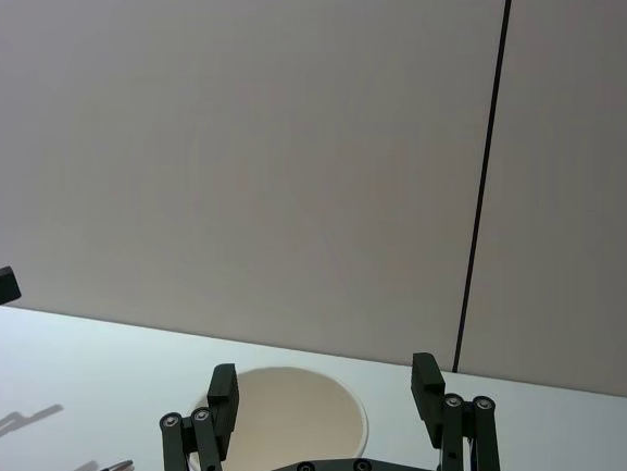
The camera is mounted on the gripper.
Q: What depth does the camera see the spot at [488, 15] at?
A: 30.7 centimetres
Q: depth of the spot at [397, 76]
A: 33.4 centimetres
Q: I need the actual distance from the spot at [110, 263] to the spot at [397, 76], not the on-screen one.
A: 36.5 centimetres
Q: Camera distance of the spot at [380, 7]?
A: 31.9 centimetres
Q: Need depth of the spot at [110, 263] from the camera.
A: 48.2 centimetres
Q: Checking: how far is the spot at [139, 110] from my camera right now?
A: 41.0 centimetres
